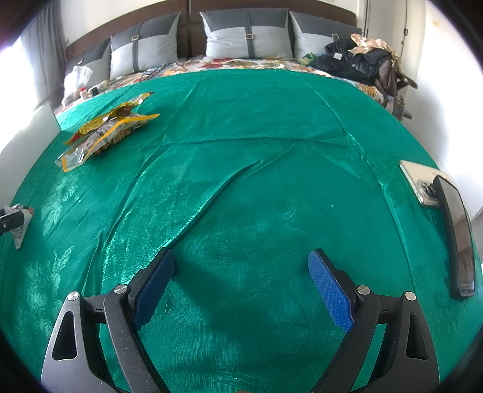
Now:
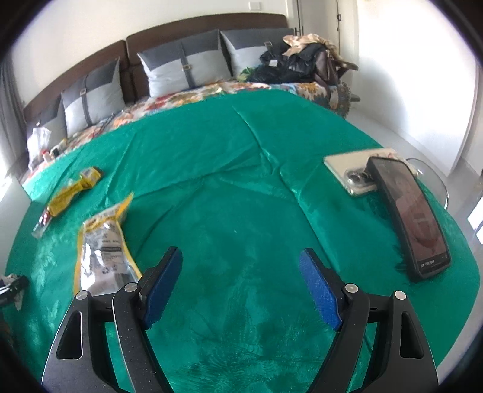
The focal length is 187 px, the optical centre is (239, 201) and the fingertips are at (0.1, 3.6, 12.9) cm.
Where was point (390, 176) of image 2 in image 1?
[450, 198]
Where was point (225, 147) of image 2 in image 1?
[309, 119]
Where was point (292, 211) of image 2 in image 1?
[380, 201]
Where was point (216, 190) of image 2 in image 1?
[308, 157]
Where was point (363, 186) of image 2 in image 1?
[430, 199]
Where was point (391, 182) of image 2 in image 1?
[450, 203]
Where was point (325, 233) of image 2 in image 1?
[403, 231]
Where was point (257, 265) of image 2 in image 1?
[353, 247]
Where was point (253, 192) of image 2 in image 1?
[345, 172]
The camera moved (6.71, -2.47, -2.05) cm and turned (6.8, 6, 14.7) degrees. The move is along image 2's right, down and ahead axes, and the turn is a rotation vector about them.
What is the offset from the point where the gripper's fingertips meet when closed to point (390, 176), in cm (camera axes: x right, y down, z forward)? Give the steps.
Same point in image 1: (450, 198)
Lens distortion: too large to triangulate
Depth ≈ 16.7 cm
Right of the camera ≈ 18.0 cm
Down from the camera ≈ -3.0 cm
Offset = (right, down, depth) - fingertips = (18.0, -3.0, 16.7) - (0.1, 3.6, 12.9) = (17.9, -6.6, 3.8) cm
Between the fingers? no
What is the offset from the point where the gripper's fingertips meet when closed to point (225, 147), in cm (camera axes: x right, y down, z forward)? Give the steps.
Same point in image 1: (309, 119)
Lens distortion: too large to triangulate
Depth ≈ 27.3 cm
Right of the camera = (x - centre x) × depth / focal length = (225 - 239) × 27.3 / 187 = -2.0 cm
Down from the camera = (y - centre y) × depth / focal length = (147 - 201) × 27.3 / 187 = -7.9 cm
Offset = (right, down, depth) - fingertips = (-2.0, -7.9, 27.3) - (0.1, 3.6, 12.9) = (-2.1, -11.5, 14.4) cm
Between the fingers? no
